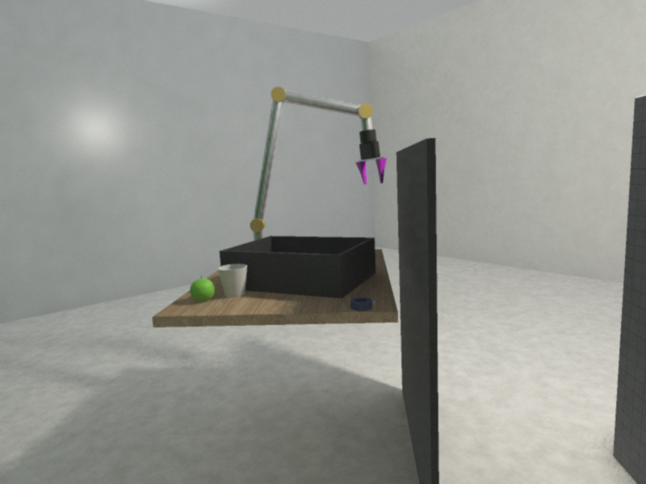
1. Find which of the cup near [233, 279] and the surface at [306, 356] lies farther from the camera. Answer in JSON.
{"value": "surface at [306, 356]"}
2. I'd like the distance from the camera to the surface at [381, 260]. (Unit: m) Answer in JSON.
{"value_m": 1.64}
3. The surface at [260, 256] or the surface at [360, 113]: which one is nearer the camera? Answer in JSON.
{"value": "surface at [260, 256]"}
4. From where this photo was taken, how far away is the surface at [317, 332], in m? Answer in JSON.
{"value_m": 2.76}
